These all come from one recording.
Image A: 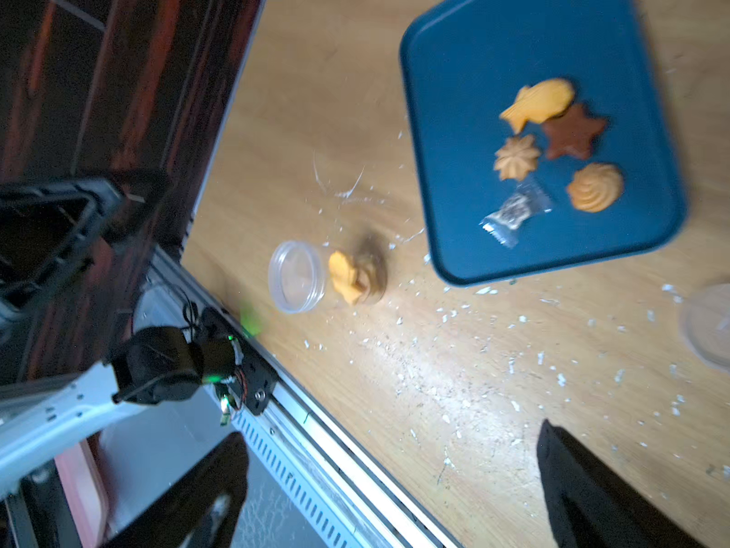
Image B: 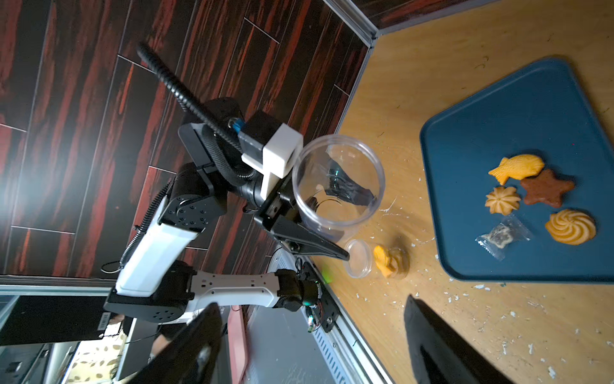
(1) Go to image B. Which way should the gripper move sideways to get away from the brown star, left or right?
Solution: left
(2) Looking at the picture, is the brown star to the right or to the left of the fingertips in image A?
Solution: right
